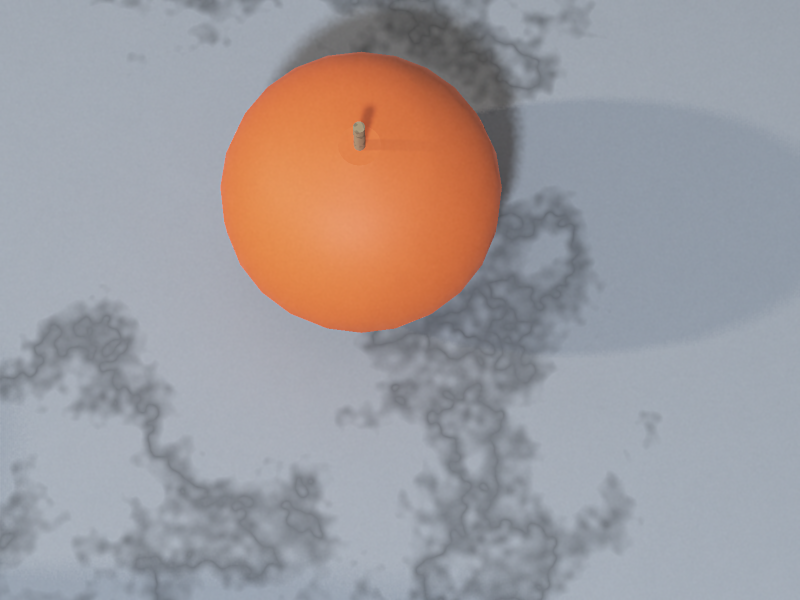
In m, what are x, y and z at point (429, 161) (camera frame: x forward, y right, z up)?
(0.373, 0.006, 0.029)

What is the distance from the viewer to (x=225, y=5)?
0.444 m

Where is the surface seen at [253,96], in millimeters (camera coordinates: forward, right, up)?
(437, -37, 51)

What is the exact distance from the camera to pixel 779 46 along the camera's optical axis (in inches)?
17.41

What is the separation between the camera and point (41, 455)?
41.0cm

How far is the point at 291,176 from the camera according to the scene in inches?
14.64

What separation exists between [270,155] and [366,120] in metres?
0.022

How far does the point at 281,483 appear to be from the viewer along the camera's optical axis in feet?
1.342

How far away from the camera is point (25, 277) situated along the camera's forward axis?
0.423m

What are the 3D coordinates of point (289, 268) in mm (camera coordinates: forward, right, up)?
(377, -24, 7)

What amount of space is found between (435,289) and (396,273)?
0.013 metres

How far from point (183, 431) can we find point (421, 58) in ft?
0.365

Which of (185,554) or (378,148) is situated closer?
(378,148)

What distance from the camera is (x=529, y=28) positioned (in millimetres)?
443

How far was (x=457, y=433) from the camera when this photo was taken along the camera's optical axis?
41.3 centimetres

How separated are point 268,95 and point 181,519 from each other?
10.1 cm

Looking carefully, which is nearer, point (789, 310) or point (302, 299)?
point (302, 299)

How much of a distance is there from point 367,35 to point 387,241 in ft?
0.296

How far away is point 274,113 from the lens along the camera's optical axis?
379 mm
